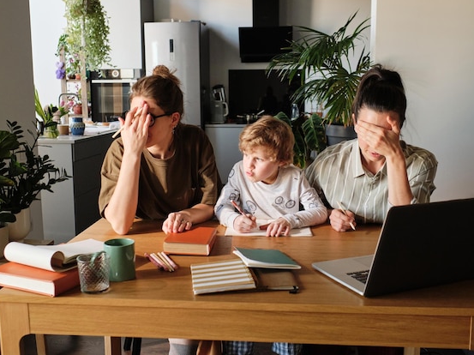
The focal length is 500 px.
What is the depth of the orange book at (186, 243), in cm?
139.8
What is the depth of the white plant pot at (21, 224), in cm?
229.3
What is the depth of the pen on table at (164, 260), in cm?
130.3
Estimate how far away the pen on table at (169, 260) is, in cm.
130.9
